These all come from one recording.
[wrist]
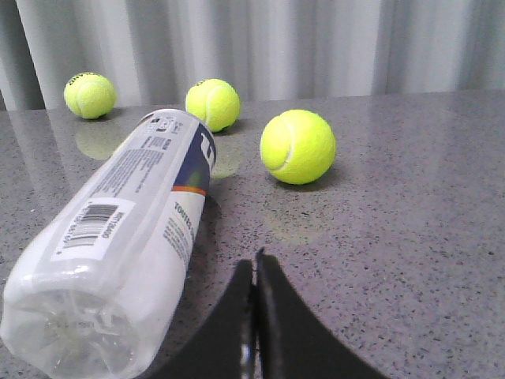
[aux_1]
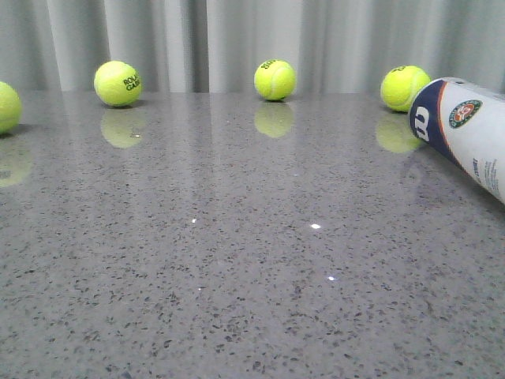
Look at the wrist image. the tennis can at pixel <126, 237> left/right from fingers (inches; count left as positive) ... 2.3
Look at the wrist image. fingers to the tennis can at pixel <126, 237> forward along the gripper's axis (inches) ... 2.1
